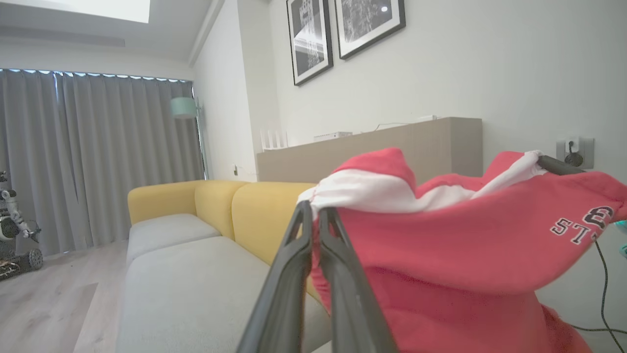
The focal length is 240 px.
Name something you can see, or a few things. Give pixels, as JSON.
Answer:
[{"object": "garment", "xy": [455, 255]}]

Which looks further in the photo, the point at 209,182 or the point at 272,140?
the point at 209,182

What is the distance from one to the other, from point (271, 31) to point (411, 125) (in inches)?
70.43

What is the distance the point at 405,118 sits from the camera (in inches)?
44.68

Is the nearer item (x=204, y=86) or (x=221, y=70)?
(x=221, y=70)

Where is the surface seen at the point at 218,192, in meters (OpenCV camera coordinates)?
(-0.735, 0.045, 1.852)

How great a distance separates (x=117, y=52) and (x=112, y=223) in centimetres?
217.7

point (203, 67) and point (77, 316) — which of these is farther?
point (203, 67)

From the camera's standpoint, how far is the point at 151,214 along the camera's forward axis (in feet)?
8.12

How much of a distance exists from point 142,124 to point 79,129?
2.197 ft

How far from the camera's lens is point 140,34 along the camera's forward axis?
2654mm

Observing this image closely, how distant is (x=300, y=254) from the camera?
3.01 inches

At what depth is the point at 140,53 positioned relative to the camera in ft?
10.00

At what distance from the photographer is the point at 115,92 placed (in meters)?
2.94

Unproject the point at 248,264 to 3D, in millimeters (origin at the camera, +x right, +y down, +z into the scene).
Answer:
(-290, 346, 1067)

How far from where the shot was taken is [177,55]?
10.597 feet

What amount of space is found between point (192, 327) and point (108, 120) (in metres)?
3.40

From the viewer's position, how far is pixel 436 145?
768 mm
